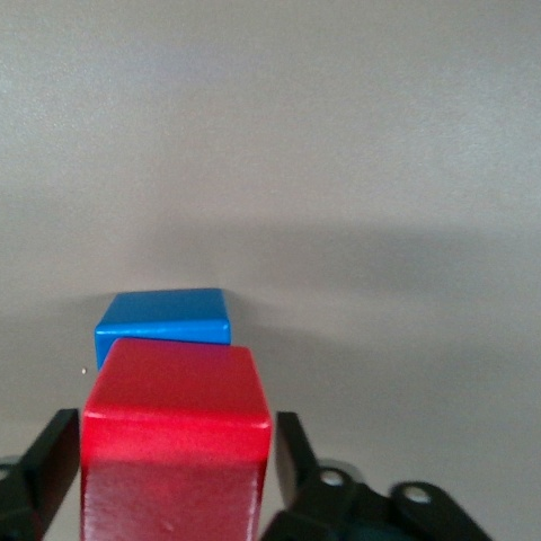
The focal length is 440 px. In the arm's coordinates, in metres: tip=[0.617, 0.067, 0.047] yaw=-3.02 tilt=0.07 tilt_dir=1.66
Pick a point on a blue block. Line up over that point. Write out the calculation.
Blue block: pixel (178, 315)
Going straight down, the gripper lands at: (181, 431)
Gap right in the picture ≈ -0.001 m
Gap up in the picture ≈ 0.040 m
Picture right, in the arm's axes = (cos(yaw), sin(yaw)) = (cos(-3.02), sin(-3.02)) = (-0.993, -0.121)
Picture up, in the arm's axes = (-sin(yaw), cos(yaw)) = (0.121, -0.993)
Move = gap right · picture right + gap up · picture up = -0.001 · (-0.993, -0.121) + 0.040 · (0.121, -0.993) = (0.006, -0.040) m
Target = tip + move = (0.617, 0.067) + (0.006, -0.040) = (0.623, 0.027) m
Distance to move = √(0.006² + (-0.040)²) = 0.040 m
Lined up before moving (within 0.02 m)? 0.040 ≥ 0.02, so no
